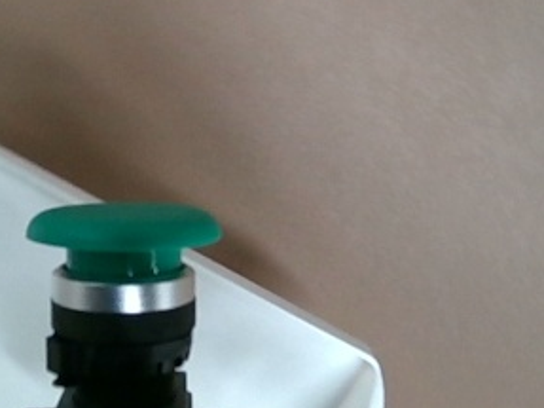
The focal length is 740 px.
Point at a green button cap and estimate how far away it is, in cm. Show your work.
Location: (120, 243)
Edges: (36, 242), (215, 242)
Size in pixels = 215 - 36 = 179 px
Real size ≈ 3.4 cm
Depth = focal length · real size / size in pixels = 740 · 3.4 / 179 = 14.1 cm
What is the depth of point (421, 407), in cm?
30.6
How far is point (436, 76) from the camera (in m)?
0.280
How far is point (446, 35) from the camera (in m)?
0.276
